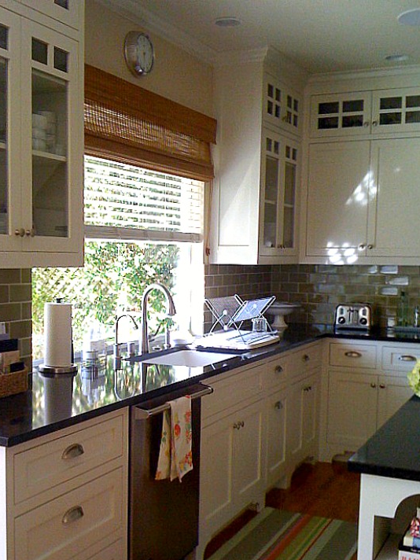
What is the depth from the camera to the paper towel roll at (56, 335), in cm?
306.1
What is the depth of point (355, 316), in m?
5.10
